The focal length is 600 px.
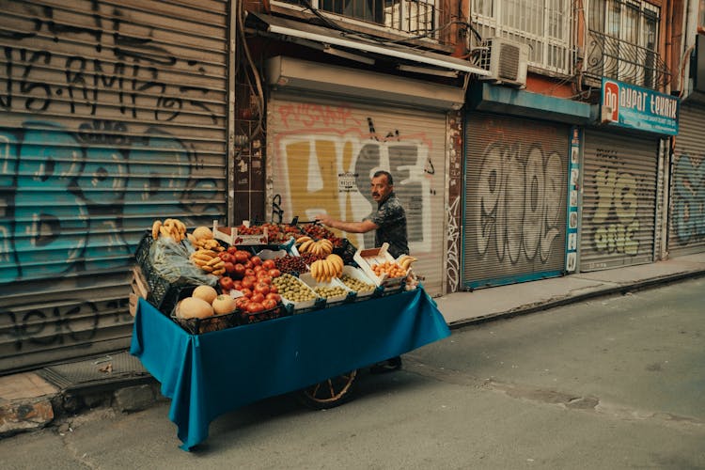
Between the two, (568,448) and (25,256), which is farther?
(25,256)

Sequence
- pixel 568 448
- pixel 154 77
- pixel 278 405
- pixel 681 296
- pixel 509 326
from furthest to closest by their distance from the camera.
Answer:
1. pixel 681 296
2. pixel 509 326
3. pixel 154 77
4. pixel 278 405
5. pixel 568 448

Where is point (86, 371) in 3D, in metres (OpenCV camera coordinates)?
(-2.59, 1.33, 5.82)

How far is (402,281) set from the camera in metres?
5.90

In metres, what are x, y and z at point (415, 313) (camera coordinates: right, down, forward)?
(0.64, 0.79, 6.01)

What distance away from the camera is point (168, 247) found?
17.6 feet

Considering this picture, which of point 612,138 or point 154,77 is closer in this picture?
point 154,77

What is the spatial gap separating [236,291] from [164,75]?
11.0 ft

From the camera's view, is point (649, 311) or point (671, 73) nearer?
point (649, 311)

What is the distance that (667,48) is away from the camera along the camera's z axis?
54.9 ft

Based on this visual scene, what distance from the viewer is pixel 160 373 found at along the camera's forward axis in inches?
193

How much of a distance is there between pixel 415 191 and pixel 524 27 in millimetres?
4896

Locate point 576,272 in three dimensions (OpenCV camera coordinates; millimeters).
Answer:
(5298, 877, 14094)

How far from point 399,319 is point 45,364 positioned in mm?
3668

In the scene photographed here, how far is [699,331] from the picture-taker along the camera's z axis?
8.39m

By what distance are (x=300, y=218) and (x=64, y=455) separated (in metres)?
4.92

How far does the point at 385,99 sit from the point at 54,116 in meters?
5.13

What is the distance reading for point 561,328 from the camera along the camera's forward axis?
8836mm

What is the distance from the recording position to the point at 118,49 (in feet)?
21.9

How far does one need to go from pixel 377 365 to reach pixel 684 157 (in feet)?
49.5

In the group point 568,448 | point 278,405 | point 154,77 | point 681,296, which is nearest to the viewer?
point 568,448

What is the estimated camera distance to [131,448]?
4.53m

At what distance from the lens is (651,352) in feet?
23.9
